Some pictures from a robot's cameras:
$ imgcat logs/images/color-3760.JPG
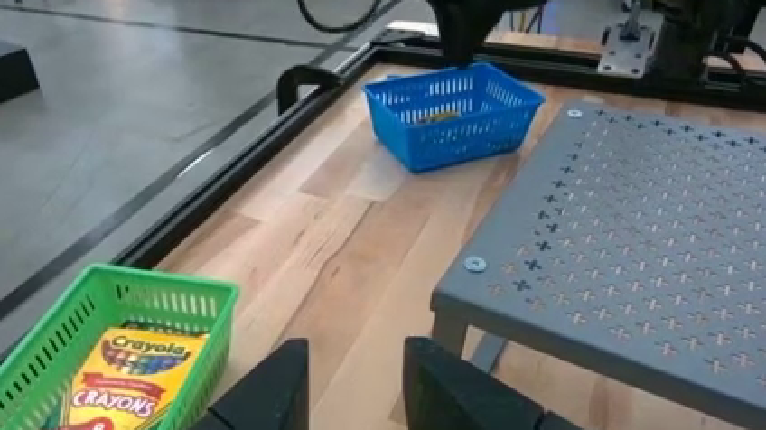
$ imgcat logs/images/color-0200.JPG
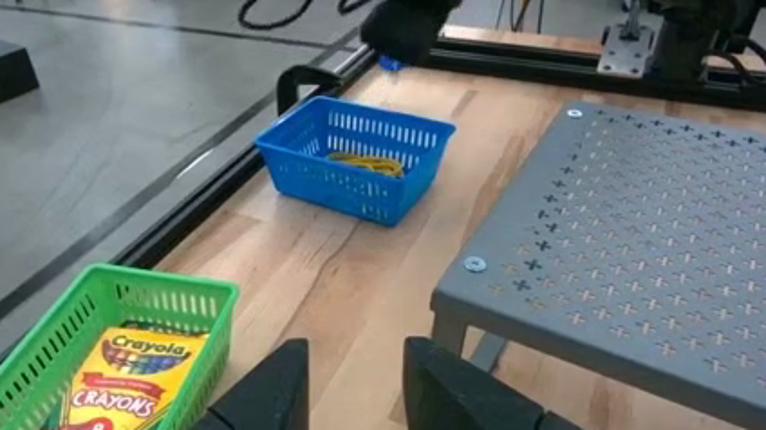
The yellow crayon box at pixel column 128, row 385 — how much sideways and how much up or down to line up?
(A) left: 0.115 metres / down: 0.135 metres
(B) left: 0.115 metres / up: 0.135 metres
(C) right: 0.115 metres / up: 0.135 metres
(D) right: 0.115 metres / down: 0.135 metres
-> (A)
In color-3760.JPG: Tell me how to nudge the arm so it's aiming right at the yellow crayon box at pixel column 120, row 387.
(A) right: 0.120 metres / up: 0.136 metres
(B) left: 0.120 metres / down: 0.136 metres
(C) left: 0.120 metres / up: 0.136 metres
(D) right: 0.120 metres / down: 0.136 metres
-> (B)
